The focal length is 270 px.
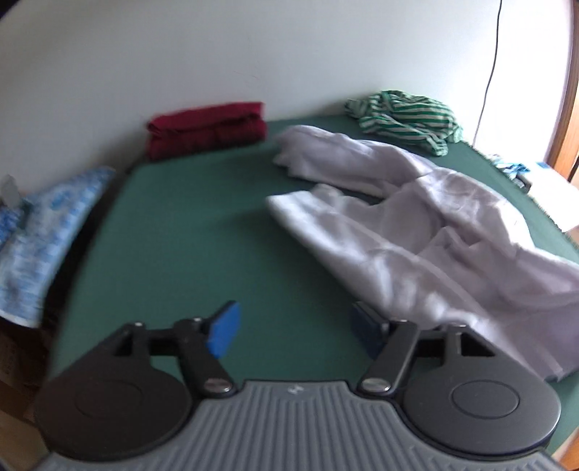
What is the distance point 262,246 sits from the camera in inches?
12.27

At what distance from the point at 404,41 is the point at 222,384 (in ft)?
2.716

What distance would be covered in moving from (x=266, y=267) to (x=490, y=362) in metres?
0.247

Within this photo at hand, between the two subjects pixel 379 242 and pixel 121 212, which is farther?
pixel 121 212

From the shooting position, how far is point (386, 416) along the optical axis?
49 mm

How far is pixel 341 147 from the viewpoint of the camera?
0.391 m

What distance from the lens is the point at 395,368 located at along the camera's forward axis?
0.223 ft

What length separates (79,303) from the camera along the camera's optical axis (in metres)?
0.249

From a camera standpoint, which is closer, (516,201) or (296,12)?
(516,201)

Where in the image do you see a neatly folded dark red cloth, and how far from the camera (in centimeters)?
(206, 129), 49.2 centimeters

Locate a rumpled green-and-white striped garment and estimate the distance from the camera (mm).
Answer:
(405, 118), 549 mm

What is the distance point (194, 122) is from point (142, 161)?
159mm

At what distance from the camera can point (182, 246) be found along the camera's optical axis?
0.318 meters

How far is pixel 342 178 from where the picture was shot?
40.3 centimetres

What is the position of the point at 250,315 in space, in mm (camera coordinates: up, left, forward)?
(-67, 43, 245)

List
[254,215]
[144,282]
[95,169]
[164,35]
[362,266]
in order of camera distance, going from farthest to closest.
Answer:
[95,169]
[164,35]
[254,215]
[144,282]
[362,266]

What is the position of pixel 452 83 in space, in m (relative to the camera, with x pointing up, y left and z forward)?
(0.512, -0.502, 0.638)

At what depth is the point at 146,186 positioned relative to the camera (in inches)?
17.17

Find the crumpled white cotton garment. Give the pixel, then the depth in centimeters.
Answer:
(416,232), 29.4 centimeters

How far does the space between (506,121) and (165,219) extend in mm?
1199

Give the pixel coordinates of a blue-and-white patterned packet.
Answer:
[40,236]
